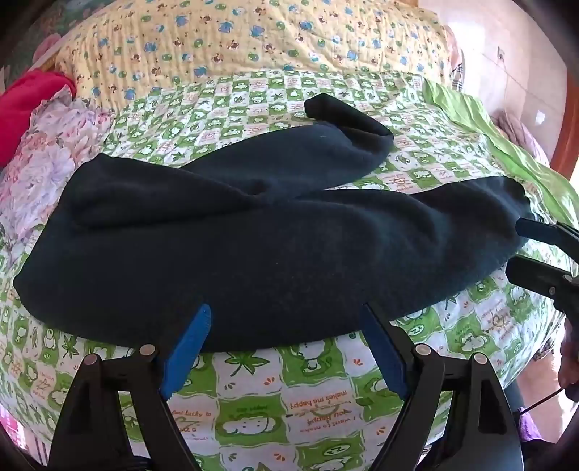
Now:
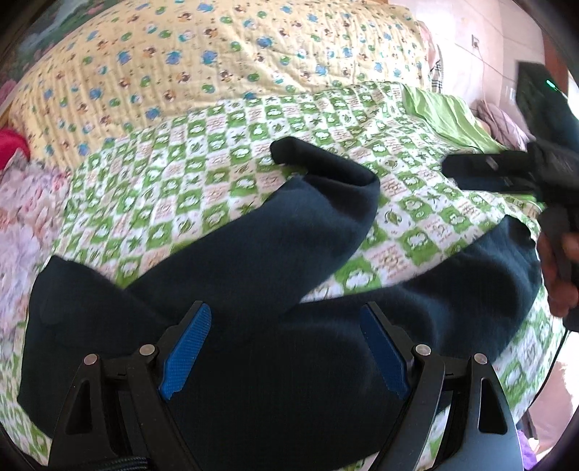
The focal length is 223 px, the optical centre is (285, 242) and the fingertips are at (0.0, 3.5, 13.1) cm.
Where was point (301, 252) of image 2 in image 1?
[326, 161]
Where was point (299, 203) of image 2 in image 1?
[327, 133]
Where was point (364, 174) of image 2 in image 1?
[382, 129]
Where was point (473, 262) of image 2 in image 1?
[470, 192]
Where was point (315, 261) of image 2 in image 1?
[336, 170]
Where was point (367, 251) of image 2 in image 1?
[379, 174]
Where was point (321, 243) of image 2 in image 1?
[342, 160]
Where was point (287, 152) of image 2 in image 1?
[319, 107]
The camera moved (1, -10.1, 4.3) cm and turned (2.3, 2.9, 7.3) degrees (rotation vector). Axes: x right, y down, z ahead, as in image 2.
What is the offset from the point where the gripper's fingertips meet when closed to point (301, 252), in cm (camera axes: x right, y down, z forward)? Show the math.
Match in image 1: (326, 161)
Lens distortion: too large to triangulate
Depth ≈ 21.0 cm
Right of the camera = (x - centre x) · depth / focal length = (301 - 285) · 21.0 / 223 = 1.5 cm
Down from the camera = (y - centre y) · depth / focal length = (252 - 242) · 21.0 / 223 = 0.9 cm
Offset = (right, down, depth) - fingertips = (1.5, 0.9, 21.0) - (0.0, 3.5, 13.1) = (1.5, -2.6, 7.9) cm
Would the fingertips close on that exact spot? no
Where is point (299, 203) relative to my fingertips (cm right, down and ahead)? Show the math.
Match in image 1: (327, 133)
Lens distortion: too large to triangulate
Depth ≈ 23.5 cm
Right of the camera = (x - centre x) · depth / focal length = (299 - 285) · 23.5 / 223 = 1.5 cm
Down from the camera = (y - centre y) · depth / focal length = (203 - 242) · 23.5 / 223 = -4.1 cm
Offset = (right, down, depth) - fingertips = (1.5, -4.1, 23.5) - (0.0, 3.5, 13.1) = (1.5, -7.6, 10.4) cm
Would the fingertips close on that exact spot? no
